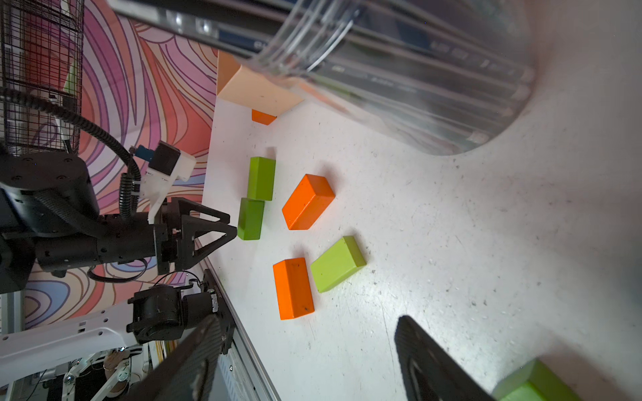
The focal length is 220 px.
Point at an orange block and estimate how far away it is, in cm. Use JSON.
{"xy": [313, 195], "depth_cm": 23.2}
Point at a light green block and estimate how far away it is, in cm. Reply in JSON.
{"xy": [342, 259], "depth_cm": 21.4}
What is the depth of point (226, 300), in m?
0.471
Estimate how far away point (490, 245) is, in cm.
14.1
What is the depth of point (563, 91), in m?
0.121
